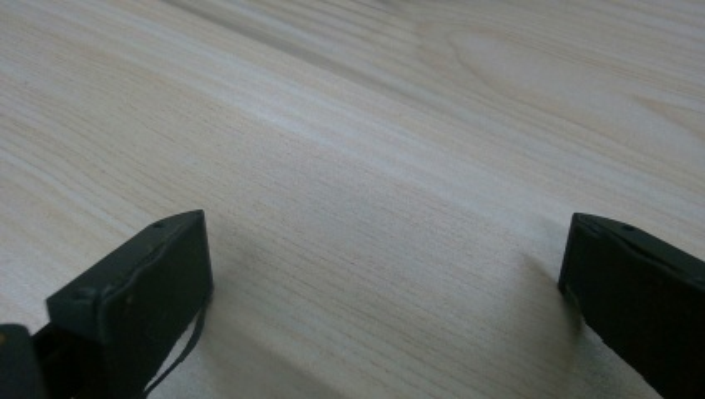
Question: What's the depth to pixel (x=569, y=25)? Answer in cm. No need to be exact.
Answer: 15 centimetres

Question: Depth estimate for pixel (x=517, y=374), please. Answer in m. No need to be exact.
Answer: 0.09 metres

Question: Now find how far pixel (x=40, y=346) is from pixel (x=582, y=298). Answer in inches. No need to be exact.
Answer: 4 inches

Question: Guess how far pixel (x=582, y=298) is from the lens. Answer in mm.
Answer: 83 millimetres

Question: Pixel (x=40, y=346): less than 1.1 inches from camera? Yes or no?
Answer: no

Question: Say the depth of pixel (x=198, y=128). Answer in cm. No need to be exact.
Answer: 12 centimetres

